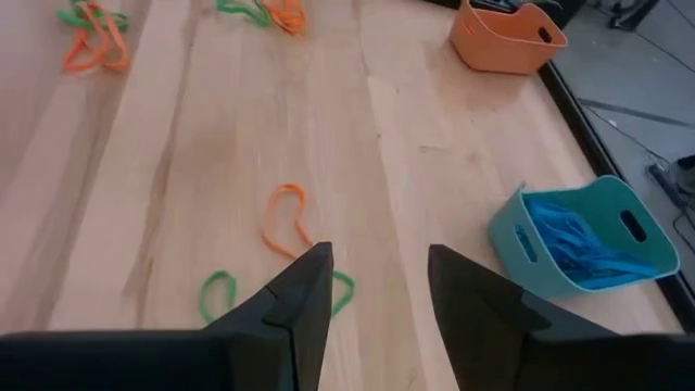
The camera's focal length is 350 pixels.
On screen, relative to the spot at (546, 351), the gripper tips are higher.
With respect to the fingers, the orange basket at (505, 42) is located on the right.
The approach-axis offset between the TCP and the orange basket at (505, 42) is 39.9 cm.
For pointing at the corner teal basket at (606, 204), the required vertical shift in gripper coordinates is down.
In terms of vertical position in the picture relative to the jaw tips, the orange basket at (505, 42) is further up.
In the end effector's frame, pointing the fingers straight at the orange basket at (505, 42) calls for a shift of 19.0 cm right and 8.3 cm up.
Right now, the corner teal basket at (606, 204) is 36.0 cm from the gripper tips.
